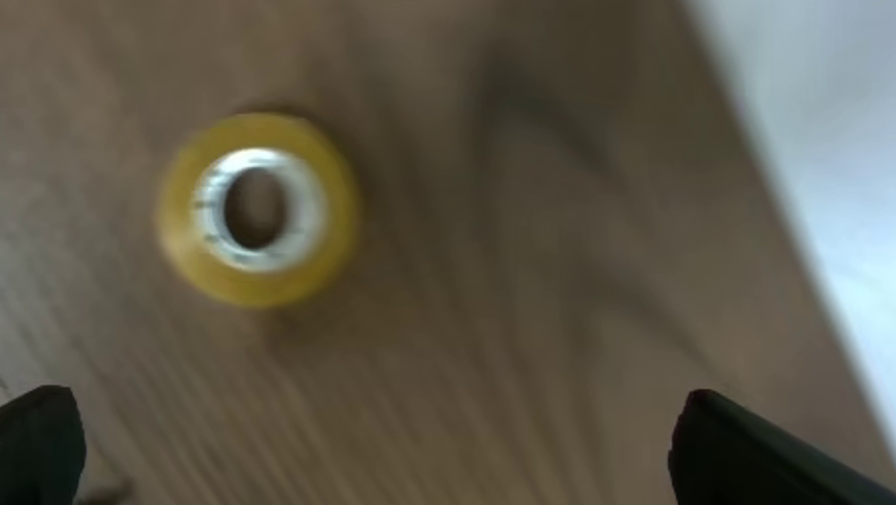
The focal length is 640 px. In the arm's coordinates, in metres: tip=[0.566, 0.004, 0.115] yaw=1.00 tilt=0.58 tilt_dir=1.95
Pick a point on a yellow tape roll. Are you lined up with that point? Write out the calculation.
Yellow tape roll: at (260, 278)
Where the gripper would land: (249, 316)
Gap right in the image ≈ 0.003 m
Gap up in the image ≈ 0.012 m
Image right, in the arm's axes = (cos(yaw), sin(yaw)) = (cos(1.00), sin(1.00)) = (0.540, 0.841)
Image up, in the arm's axes = (-sin(yaw), cos(yaw)) = (-0.841, 0.540)
Move = gap right × image right + gap up × image up = 0.003 × (0.540, 0.841) + 0.012 × (-0.841, 0.540) = (-0.008, 0.009) m
Goal = tip + move = (0.566, 0.004) + (-0.008, 0.009) = (0.558, 0.013) m
Length of the move = √((-0.008)² + 0.009²) = 0.012 m
Lined up (within 0.02 m)? 0.012 < 0.02, so yes
